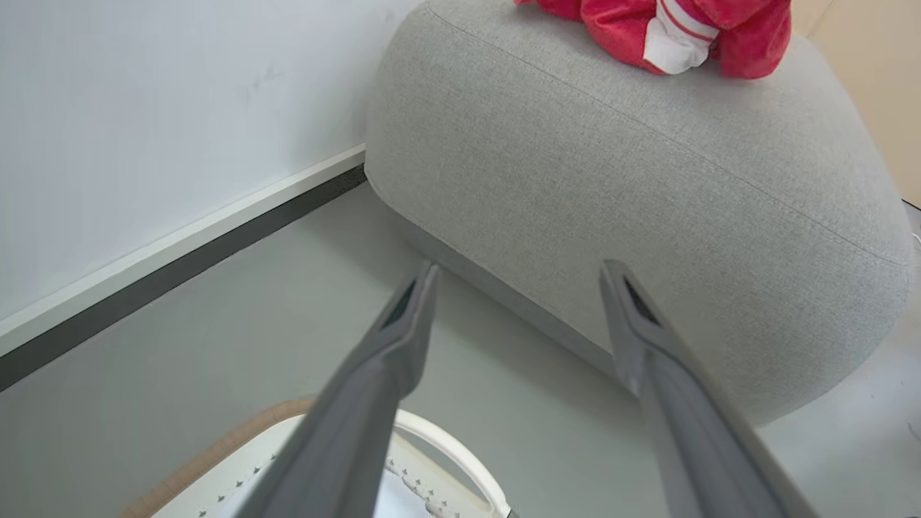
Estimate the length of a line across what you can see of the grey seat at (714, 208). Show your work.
Real span ≈ 51.8 cm
Edges: (372, 92), (911, 275)
Apparent span = sqrt((911 - 372)^2 + (275 - 92)^2) = 569 px
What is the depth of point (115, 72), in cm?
29.1
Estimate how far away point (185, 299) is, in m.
0.434
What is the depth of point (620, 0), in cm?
33.4
